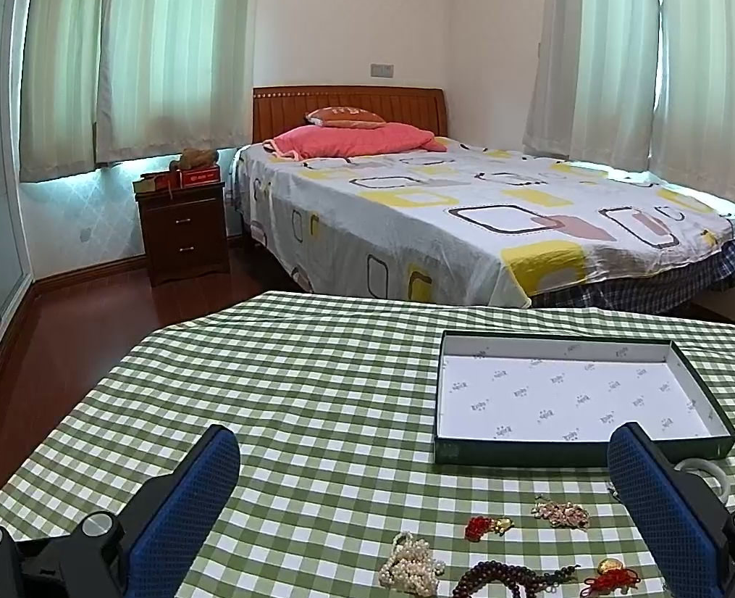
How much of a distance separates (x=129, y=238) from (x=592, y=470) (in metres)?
2.557

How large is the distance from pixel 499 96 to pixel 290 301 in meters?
2.301

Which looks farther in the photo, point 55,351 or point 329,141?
point 329,141

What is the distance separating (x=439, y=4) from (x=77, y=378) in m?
3.085

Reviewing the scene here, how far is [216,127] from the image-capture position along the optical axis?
2252mm

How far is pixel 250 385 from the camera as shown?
52.6 cm

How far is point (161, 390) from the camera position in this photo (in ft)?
1.674

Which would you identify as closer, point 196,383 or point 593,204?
point 196,383

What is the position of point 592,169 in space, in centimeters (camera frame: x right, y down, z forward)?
(107.9, -63.8, 191.0)

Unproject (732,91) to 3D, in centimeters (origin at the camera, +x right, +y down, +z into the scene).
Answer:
(139.1, -83.6, 116.5)

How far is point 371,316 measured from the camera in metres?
0.673

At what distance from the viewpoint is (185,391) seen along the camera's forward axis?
50.9cm

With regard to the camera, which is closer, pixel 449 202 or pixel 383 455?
pixel 383 455

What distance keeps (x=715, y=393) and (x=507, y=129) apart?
237.0 cm

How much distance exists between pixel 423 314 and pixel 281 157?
1.700m

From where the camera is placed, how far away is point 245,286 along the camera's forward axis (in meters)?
2.107

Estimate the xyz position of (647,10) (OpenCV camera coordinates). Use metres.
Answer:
(1.191, -1.311, 1.387)

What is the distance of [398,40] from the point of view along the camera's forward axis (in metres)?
2.649

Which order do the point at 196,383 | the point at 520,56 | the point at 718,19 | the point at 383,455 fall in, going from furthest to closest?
the point at 520,56, the point at 718,19, the point at 196,383, the point at 383,455

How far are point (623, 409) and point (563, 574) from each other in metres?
0.247

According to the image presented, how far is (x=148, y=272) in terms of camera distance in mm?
2326

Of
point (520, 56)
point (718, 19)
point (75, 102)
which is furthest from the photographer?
point (520, 56)

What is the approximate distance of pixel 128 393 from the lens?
502 mm
